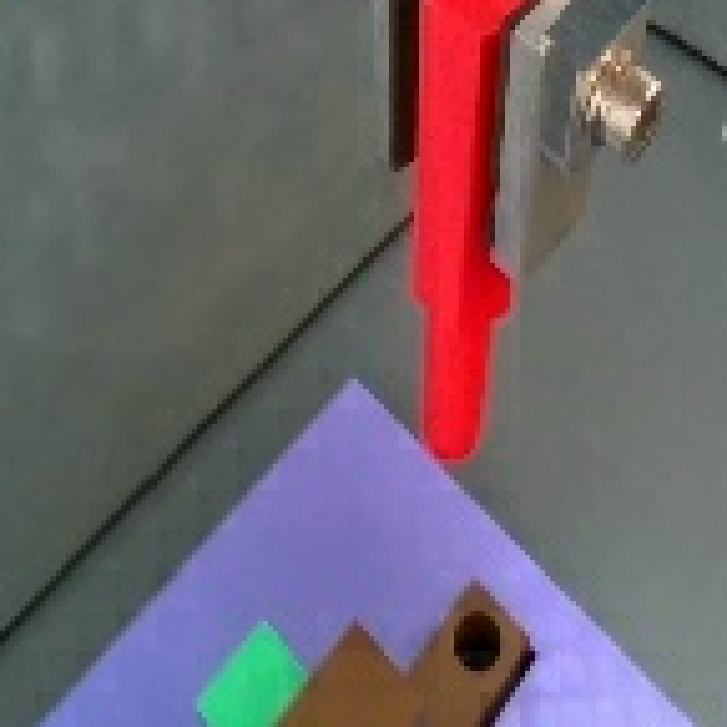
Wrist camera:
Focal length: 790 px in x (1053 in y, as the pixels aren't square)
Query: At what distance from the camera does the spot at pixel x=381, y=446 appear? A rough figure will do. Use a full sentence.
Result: Along the camera's viewing axis, the spot at pixel x=381, y=446 is 37 cm out.
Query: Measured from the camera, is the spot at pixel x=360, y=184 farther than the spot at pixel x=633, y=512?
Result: Yes.
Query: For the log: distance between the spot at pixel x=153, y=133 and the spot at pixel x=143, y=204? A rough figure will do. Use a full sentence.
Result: The distance separating the spot at pixel x=153, y=133 and the spot at pixel x=143, y=204 is roughly 3 cm.
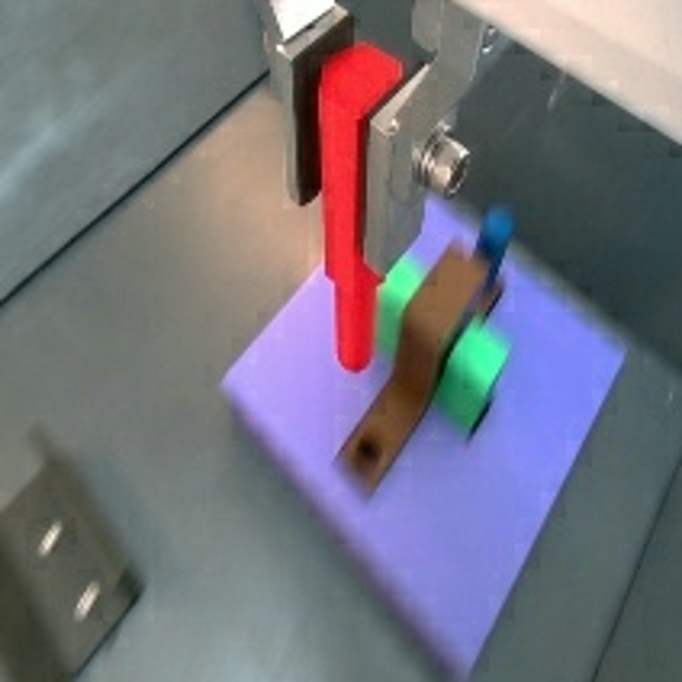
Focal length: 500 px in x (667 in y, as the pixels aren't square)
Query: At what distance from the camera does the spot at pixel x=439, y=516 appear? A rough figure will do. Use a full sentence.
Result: Along the camera's viewing axis, the spot at pixel x=439, y=516 is 36 cm out.
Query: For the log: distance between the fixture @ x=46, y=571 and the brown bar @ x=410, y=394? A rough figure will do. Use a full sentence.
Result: The distance separating the fixture @ x=46, y=571 and the brown bar @ x=410, y=394 is roughly 29 cm.
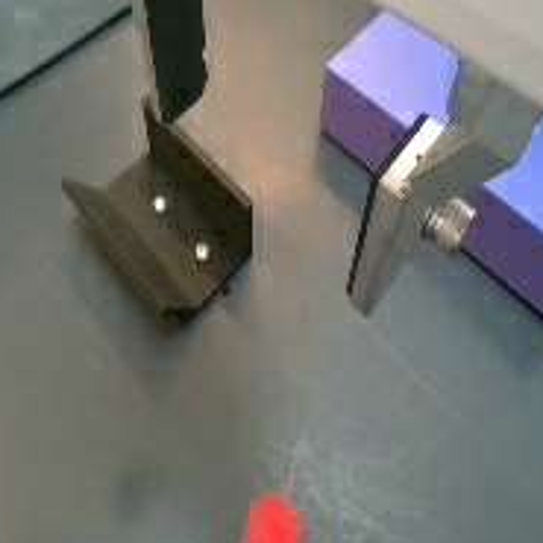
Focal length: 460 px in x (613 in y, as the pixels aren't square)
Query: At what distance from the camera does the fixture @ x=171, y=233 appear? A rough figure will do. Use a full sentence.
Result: Along the camera's viewing axis, the fixture @ x=171, y=233 is 36 cm out.
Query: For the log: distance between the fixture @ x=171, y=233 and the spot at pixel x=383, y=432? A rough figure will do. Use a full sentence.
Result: The distance separating the fixture @ x=171, y=233 and the spot at pixel x=383, y=432 is roughly 19 cm.
